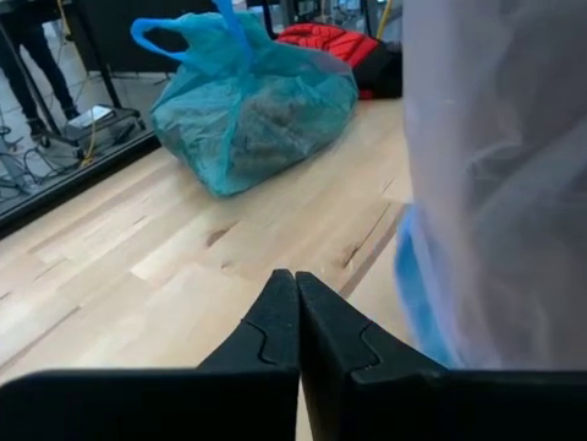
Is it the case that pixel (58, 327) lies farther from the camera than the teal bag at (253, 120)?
No
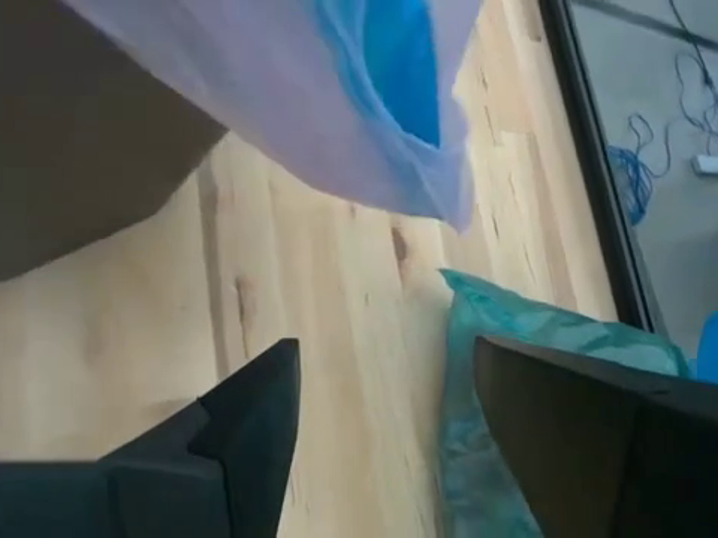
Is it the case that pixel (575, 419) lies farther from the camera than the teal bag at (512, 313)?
No
